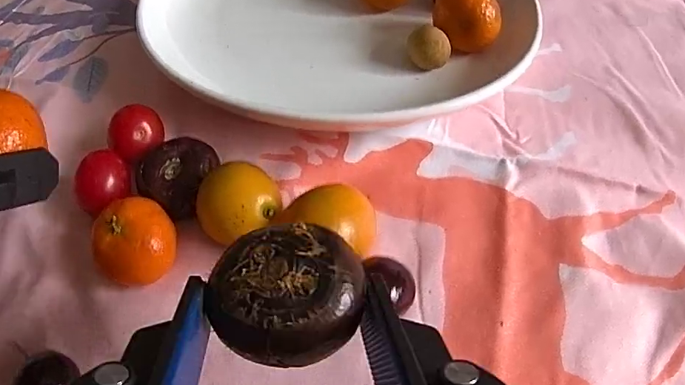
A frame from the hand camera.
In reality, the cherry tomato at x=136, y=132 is 2.9 cm wide.
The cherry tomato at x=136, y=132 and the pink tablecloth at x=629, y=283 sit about 24.5 cm from each other.
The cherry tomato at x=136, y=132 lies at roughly 21.3 cm from the camera.
